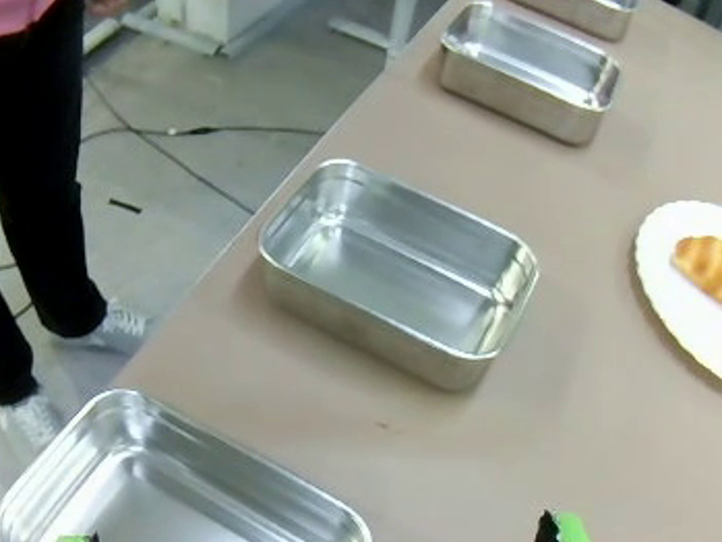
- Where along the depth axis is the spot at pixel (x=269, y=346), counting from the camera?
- 523 millimeters
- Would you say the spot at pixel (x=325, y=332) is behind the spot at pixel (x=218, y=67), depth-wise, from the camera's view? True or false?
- False
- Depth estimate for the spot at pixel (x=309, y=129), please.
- 2128 millimeters
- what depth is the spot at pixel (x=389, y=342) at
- 505 millimeters
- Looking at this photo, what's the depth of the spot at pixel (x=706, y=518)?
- 488 millimeters
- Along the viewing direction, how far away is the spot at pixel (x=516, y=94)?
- 716 millimeters
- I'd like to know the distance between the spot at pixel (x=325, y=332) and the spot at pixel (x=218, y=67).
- 1924 millimeters
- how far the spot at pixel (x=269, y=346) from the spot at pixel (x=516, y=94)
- 370 millimeters
